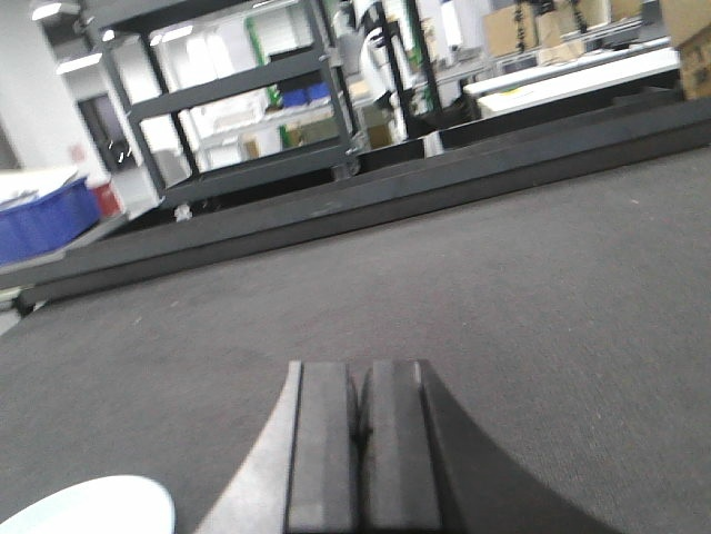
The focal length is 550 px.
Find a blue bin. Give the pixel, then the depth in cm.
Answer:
(44, 223), 169.3 cm

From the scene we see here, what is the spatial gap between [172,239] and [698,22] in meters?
1.029

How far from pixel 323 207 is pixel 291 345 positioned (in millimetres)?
417

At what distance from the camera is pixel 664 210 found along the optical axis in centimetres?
70.1

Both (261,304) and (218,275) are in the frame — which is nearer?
(261,304)

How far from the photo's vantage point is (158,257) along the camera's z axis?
1.097 metres

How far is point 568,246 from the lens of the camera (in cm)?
68.3

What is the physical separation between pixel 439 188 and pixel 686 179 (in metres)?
0.375

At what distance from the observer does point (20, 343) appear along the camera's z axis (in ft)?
3.108

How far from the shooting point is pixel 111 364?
0.752 metres

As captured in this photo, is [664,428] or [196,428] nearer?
[664,428]

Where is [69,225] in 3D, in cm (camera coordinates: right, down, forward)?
(-93.1, -7.6, 181.1)

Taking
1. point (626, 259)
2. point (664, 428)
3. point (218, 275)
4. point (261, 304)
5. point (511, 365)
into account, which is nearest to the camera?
point (664, 428)

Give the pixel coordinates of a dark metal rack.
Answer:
[246,100]

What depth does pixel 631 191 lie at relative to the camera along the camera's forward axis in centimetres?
79.1

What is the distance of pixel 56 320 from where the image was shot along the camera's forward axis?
1.014 m

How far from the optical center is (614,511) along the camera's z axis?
0.324m

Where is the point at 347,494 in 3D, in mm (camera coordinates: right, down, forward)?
(-1, 35, 79)
